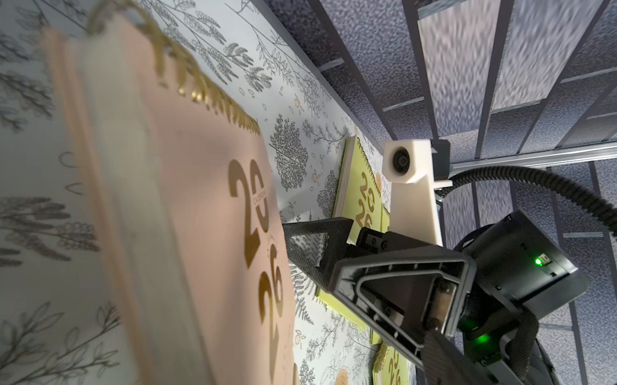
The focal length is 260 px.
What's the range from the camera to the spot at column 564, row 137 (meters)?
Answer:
0.568 m
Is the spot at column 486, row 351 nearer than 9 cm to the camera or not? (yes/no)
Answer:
No
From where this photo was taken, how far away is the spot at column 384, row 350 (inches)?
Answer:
15.2 in
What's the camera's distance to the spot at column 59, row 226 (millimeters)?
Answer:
98 mm
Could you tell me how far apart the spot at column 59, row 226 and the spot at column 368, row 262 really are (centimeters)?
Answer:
12.7 cm
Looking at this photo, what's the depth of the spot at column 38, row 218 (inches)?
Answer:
3.7 in
